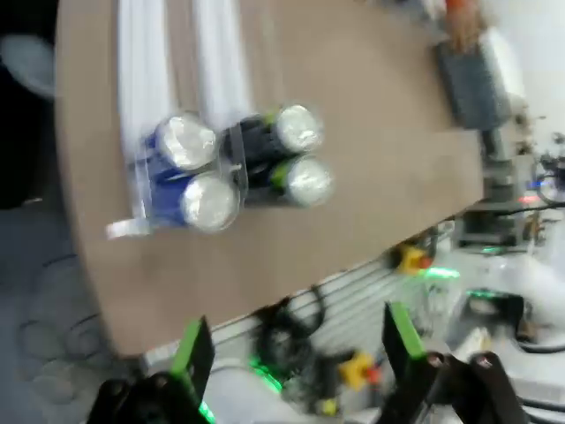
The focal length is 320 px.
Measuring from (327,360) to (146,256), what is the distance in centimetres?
51.5

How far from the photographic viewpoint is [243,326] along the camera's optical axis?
0.595 metres

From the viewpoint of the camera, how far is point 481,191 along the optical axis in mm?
1005

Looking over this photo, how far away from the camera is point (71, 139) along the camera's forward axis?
307mm

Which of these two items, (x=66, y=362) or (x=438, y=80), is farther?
(x=66, y=362)

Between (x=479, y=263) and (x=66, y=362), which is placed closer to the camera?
(x=479, y=263)

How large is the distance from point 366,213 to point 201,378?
21.06 inches

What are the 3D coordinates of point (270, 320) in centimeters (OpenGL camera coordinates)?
(-2.5, -20.5, -61.4)

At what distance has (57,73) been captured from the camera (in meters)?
0.287

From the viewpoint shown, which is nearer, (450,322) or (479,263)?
(479,263)

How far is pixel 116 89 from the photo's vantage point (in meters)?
0.332

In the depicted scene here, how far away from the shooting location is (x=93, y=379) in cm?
104.3

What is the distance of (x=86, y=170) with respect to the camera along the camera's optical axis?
0.321 metres

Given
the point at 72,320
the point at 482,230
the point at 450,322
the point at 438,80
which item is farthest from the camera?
the point at 482,230

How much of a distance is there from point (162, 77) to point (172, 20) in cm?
9.0

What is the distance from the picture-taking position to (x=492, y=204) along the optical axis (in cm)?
228.9

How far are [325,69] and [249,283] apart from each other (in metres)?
0.397

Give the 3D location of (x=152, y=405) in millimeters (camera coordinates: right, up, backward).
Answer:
(-41, -58, -82)

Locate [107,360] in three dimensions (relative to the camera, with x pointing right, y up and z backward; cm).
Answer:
(-72.2, -59.1, -108.9)

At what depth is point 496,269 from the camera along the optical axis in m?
0.796

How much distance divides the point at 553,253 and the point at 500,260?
2026 millimetres

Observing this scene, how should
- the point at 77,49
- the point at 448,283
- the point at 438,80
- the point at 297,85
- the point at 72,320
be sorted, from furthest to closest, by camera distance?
the point at 72,320 > the point at 448,283 > the point at 438,80 > the point at 297,85 > the point at 77,49

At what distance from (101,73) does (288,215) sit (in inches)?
13.26
